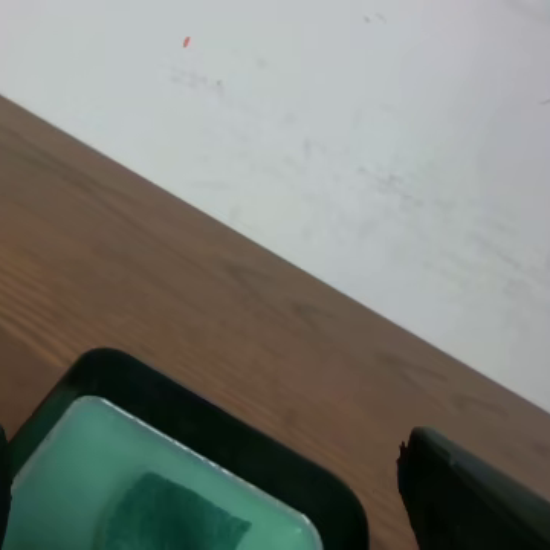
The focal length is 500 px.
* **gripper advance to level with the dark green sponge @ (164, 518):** 10.7 centimeters
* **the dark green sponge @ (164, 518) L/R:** left
